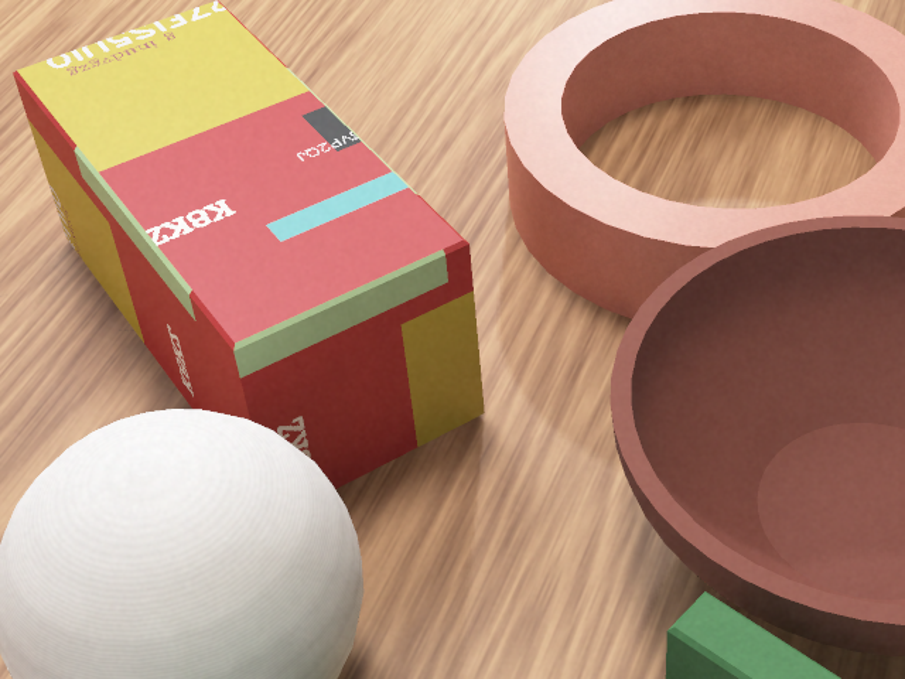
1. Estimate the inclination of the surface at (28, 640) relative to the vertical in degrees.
27
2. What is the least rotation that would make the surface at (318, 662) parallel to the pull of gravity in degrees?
1
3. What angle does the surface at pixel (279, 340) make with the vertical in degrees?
0
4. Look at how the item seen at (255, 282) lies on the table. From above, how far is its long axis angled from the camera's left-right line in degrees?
58
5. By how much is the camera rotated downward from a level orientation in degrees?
43
